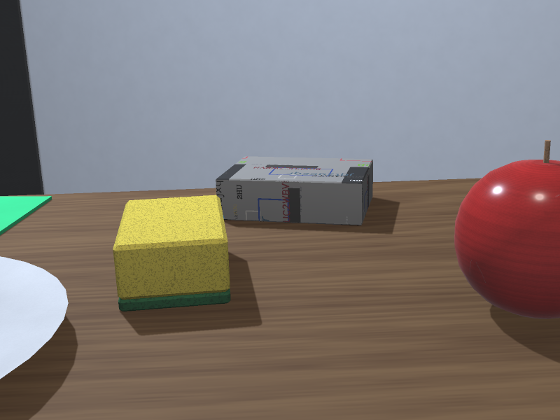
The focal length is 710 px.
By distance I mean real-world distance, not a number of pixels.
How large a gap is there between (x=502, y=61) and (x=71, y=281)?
2187 millimetres

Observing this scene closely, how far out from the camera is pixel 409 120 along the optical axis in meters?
2.49

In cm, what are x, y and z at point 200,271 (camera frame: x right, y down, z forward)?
(-3.9, 3.1, 35.2)

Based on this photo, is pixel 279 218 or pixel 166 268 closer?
pixel 166 268

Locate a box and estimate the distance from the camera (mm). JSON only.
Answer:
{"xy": [297, 190], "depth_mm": 477}

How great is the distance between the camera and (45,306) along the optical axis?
32.8cm

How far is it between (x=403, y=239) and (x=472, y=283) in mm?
116

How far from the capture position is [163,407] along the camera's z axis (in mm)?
269

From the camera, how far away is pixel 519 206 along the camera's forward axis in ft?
0.99

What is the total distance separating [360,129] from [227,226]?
6.972 ft

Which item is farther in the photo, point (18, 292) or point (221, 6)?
point (221, 6)

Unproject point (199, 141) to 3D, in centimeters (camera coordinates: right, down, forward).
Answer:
(-31.8, -27.1, 278.7)

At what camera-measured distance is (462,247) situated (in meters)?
0.33

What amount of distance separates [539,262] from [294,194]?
20.9cm

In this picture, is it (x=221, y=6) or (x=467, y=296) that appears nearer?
(x=467, y=296)

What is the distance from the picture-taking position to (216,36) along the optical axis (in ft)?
8.66

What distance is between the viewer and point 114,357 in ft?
1.01

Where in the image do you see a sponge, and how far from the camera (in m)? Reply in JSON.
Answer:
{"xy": [171, 254], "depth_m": 0.347}

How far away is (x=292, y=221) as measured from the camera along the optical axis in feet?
1.59
